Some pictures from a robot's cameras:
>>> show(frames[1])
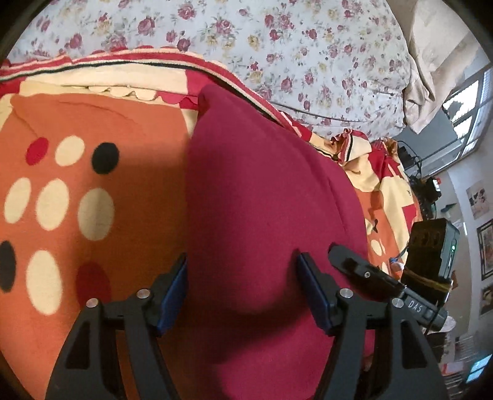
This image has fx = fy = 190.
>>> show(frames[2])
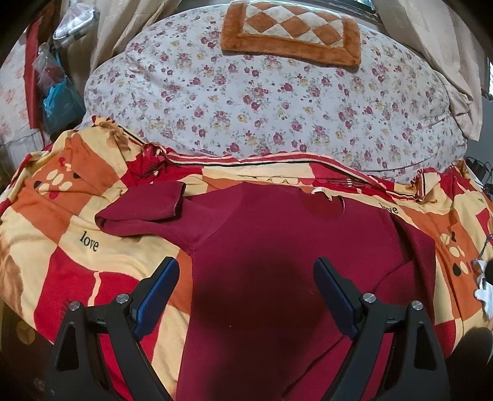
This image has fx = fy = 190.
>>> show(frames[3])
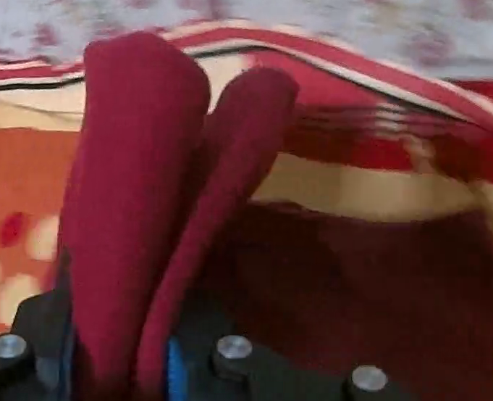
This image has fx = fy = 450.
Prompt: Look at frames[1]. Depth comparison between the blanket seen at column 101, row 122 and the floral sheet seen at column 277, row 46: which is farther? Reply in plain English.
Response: Looking at the blanket seen at column 101, row 122 and the floral sheet seen at column 277, row 46, the one further back is the floral sheet.

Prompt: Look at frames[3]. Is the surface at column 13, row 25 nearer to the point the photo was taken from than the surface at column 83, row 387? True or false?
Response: false

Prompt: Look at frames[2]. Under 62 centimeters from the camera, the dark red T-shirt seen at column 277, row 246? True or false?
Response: true

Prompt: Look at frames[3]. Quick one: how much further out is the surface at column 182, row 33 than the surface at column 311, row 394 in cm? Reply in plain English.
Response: Subtracting the depth of the surface at column 311, row 394 from that of the surface at column 182, row 33 gives 24 centimeters.

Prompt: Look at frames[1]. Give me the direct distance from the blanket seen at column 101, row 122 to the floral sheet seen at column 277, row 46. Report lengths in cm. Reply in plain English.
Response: The blanket seen at column 101, row 122 and the floral sheet seen at column 277, row 46 sit about 29 centimeters from each other.

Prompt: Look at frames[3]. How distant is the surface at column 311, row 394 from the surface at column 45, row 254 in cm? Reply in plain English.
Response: The estimated distance from the surface at column 311, row 394 to the surface at column 45, row 254 is 25 centimeters.

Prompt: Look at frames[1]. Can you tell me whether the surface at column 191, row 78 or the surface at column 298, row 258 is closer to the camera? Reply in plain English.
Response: Of the surface at column 191, row 78 and the surface at column 298, row 258, the one in front from the camera's view is the surface at column 298, row 258.

